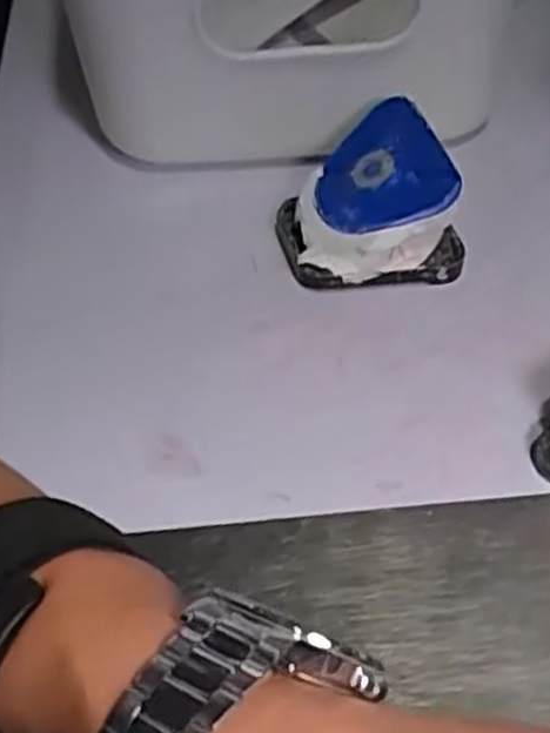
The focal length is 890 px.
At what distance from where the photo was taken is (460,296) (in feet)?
1.17

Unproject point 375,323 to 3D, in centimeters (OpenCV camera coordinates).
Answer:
(4.0, -1.7, 35.3)

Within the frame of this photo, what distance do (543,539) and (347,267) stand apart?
5.22 inches

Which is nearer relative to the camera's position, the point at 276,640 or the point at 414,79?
the point at 276,640

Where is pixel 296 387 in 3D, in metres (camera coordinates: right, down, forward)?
(0.008, 0.008, 0.331)

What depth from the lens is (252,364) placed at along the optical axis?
1.120ft

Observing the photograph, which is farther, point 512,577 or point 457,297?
point 457,297

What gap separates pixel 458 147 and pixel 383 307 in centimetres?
11.1

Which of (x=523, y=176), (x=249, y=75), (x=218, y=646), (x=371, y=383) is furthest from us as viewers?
(x=523, y=176)

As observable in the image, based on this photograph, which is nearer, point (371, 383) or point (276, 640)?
point (276, 640)

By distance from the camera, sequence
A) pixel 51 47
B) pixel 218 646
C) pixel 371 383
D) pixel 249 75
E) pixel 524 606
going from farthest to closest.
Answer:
pixel 51 47, pixel 249 75, pixel 371 383, pixel 524 606, pixel 218 646

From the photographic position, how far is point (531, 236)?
1.268 ft

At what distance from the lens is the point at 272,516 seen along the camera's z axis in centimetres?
29.1

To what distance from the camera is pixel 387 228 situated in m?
0.34

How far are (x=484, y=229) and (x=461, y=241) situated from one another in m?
0.03

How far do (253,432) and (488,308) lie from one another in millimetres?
109

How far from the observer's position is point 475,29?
0.38 m

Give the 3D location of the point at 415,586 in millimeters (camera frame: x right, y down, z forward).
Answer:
(44, 68, 270)

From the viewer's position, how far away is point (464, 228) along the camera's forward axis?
0.38 metres

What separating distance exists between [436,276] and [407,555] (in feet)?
0.42

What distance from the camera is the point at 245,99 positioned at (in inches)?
15.16

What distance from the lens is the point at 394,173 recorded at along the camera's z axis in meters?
0.35
